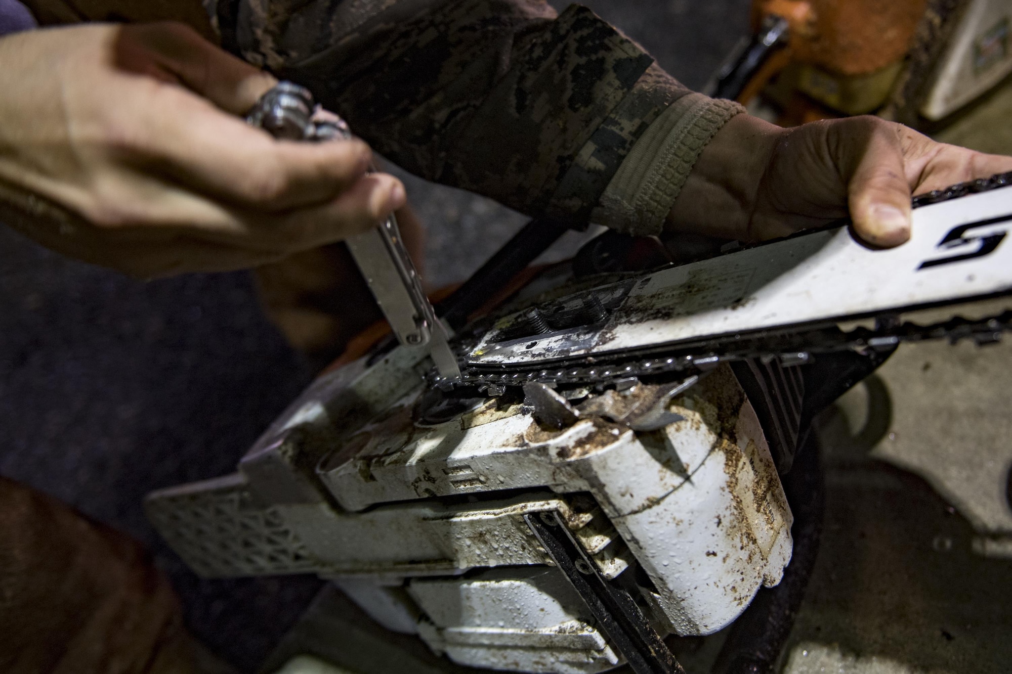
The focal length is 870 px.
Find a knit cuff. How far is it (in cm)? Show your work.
Position in the image: (662, 164)
Opposite edges: (611, 227), (712, 99)
Span in the image = sqrt((712 - 611)^2 + (227 - 99)^2) = 163 px
True span ≈ 7.5 cm
Depth = focal length * true span / span in the image = 870 * 7.5 / 163 = 40.0 cm
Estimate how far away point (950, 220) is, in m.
0.301
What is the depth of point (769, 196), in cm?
38.8
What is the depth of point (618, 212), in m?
0.414
